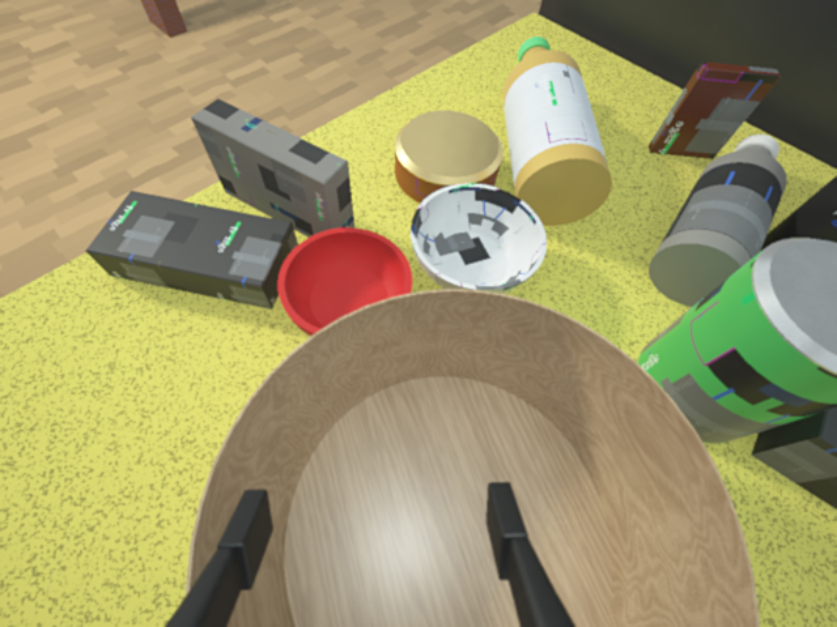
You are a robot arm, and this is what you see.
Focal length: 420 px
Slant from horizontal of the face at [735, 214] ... 5 degrees
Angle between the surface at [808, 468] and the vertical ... 0 degrees
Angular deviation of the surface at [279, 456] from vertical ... 14 degrees
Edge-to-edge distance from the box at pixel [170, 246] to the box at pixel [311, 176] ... 0.011 m
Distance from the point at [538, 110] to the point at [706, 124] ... 0.165 m
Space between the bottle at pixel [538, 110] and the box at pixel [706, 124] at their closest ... 0.074 m
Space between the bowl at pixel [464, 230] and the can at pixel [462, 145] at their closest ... 0.009 m
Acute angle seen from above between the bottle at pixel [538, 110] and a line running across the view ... 89 degrees
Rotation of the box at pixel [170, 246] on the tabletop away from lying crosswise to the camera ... 11 degrees
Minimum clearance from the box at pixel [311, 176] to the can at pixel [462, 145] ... 0.053 m
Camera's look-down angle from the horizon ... 60 degrees
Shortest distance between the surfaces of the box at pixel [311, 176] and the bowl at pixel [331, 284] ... 0.005 m
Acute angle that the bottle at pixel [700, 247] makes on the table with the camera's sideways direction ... 53 degrees
